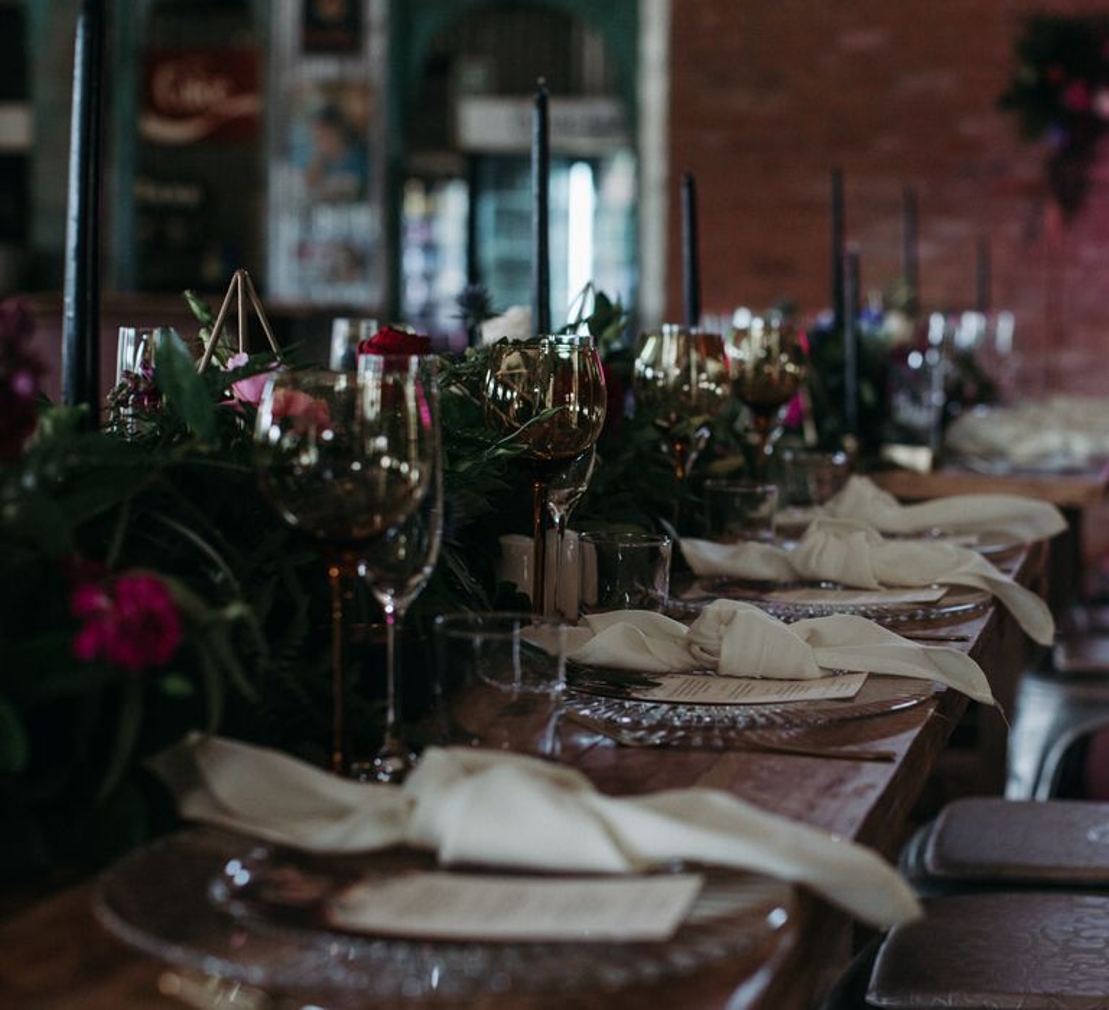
[INFO] lens-to-small glass tumbler located at (501, 680) distance: 1.4 m
[INFO] straight-line distance the folded napkin located at (517, 818) to the black taper candle located at (540, 211): 1.0 m
[INFO] camera-to-black taper candle located at (540, 211) distance: 2.1 m
[INFO] the folded napkin located at (517, 818) depth (from camera): 1.2 m
[INFO] the glass charger plate located at (309, 955) distance from lens: 1.1 m
